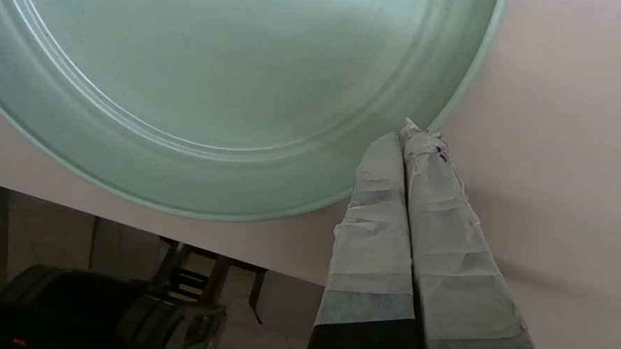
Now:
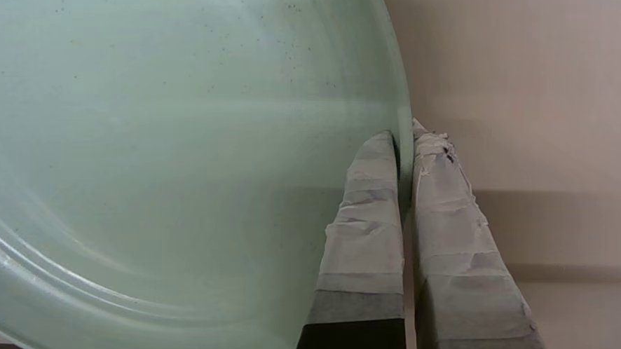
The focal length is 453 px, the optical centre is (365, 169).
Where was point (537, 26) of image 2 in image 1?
[562, 23]
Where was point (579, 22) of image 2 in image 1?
[592, 31]
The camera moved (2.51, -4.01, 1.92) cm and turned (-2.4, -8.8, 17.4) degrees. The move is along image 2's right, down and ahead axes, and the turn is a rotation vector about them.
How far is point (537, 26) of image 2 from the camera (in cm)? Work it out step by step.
Match in image 1: (562, 23)
Lens distortion: small
Corrected for the turn = (562, 23) rotated by (2.4, 8.8, -17.4) degrees = (592, -79)
Parallax in y = -79 - 26 = -105 px
Pixels from centre = -79 - 169 = -248 px
Depth = (focal length · move down - pixels from centre · move ahead) / parallax = (453 · (-4.01) - (-248) · 1.92) / (-105) = (-1816.53 - (-476.16)) / (-105) = -1340.37 / (-105) = 12.8 cm
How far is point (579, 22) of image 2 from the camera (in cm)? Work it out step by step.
Match in image 1: (592, 31)
Lens distortion: small
Corrected for the turn = (592, 31) rotated by (2.4, 8.8, -17.4) degrees = (628, -83)
Parallax in y = -83 - 22 = -105 px
Pixels from centre = -83 - 169 = -252 px
Depth = (focal length · move down - pixels from centre · move ahead) / parallax = (453 · (-4.01) - (-252) · 1.92) / (-105) = (-1816.53 - (-483.84)) / (-105) = -1332.69 / (-105) = 12.7 cm
